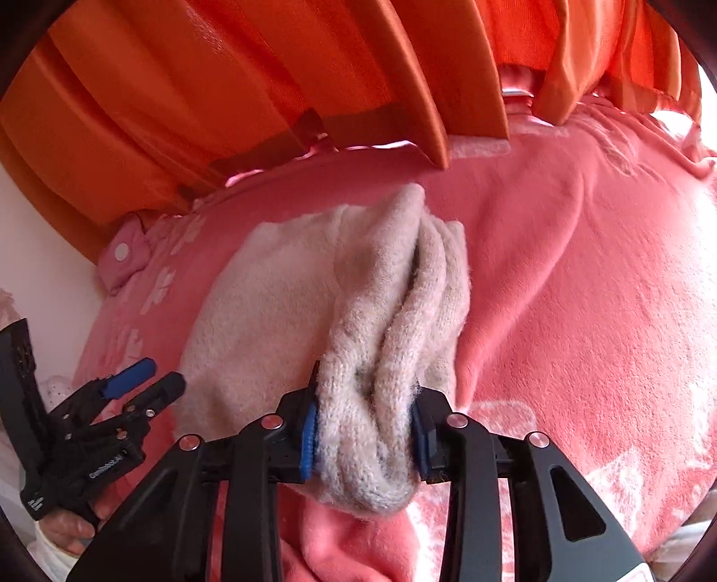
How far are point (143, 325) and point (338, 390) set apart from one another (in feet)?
1.623

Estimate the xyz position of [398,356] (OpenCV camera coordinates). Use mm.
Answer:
(15, 21, 107)

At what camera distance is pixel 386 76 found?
0.896 ft

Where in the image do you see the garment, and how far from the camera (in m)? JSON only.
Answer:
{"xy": [314, 287], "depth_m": 0.184}

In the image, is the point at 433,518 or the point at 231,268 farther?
the point at 231,268

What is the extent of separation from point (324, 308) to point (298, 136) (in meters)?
0.414

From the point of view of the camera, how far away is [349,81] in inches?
11.74

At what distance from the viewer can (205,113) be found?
345 millimetres

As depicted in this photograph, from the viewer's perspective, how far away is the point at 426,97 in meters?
0.239

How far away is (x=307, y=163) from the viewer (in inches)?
17.12

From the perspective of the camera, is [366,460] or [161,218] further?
[161,218]

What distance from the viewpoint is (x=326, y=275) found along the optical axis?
0.188m

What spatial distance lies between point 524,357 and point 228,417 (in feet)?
0.686

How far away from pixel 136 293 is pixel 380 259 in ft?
2.017

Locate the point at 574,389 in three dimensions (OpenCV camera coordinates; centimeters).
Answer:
(15.9, 6.3, 15.1)

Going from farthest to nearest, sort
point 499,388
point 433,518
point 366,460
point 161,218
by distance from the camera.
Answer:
point 161,218
point 499,388
point 433,518
point 366,460

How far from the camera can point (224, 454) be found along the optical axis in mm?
68

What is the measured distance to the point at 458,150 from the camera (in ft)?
1.062
